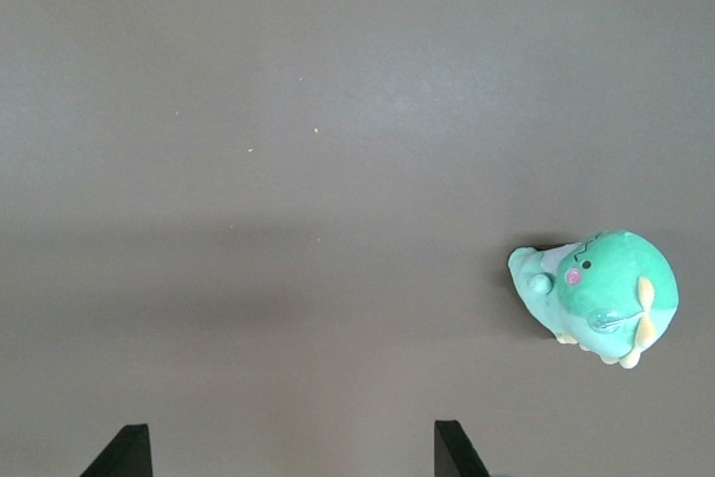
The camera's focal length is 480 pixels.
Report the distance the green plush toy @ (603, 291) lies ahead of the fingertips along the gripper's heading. About 28.1 centimetres along the axis.
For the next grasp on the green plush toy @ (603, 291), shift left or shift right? Right!
